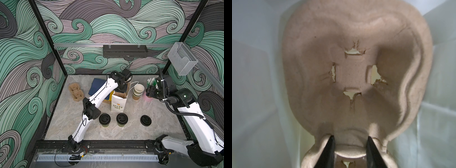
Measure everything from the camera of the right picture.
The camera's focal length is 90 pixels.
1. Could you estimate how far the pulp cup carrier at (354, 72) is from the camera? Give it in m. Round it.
0.10
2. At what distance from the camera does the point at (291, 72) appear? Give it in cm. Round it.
7
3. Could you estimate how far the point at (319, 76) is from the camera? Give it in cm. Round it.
9
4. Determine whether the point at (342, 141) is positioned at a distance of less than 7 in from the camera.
Yes.
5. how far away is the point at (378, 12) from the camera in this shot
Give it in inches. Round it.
2
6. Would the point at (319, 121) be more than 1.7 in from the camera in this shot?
Yes.
